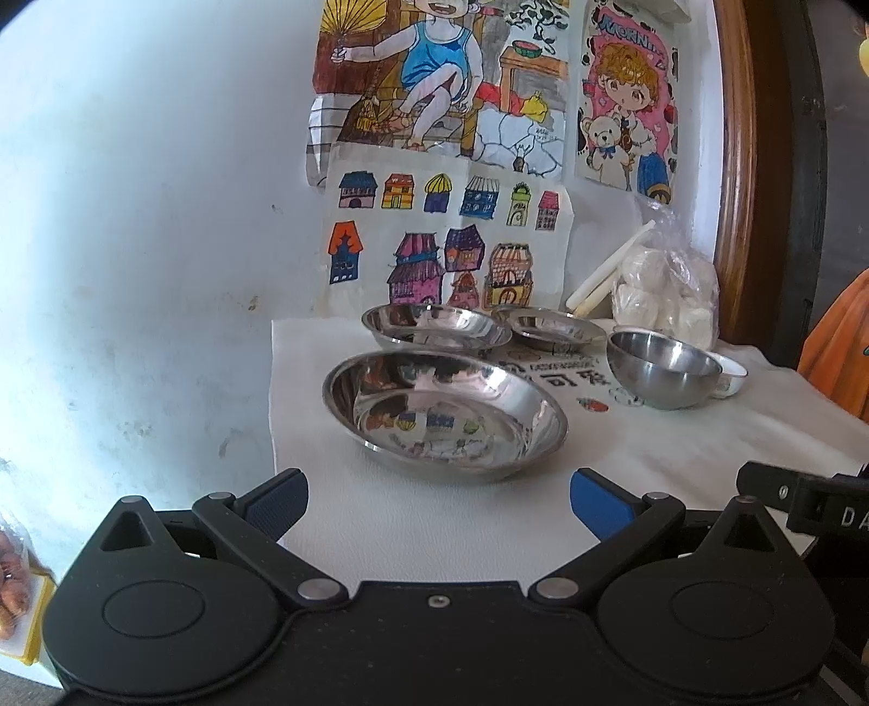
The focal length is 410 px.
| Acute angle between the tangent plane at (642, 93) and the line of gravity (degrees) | 1 degree |
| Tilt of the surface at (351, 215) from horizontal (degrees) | 90 degrees |
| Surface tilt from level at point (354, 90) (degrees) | 86 degrees |
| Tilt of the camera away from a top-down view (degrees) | 70 degrees |
